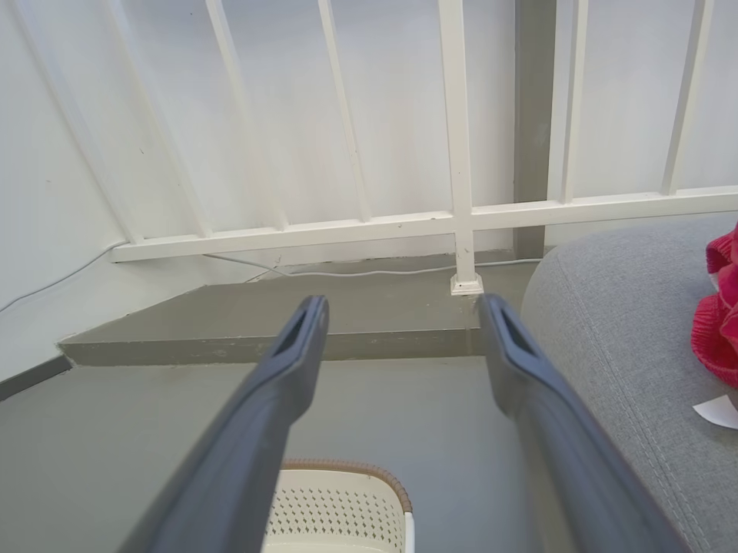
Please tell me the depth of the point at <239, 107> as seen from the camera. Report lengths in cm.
about 70.6 cm
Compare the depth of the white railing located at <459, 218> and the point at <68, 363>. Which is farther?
the point at <68, 363>
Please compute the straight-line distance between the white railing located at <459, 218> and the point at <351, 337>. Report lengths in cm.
about 32.7 cm
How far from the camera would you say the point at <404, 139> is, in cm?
about 93.0 cm
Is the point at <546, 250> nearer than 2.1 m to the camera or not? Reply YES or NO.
YES
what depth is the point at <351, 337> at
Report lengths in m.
about 0.781 m
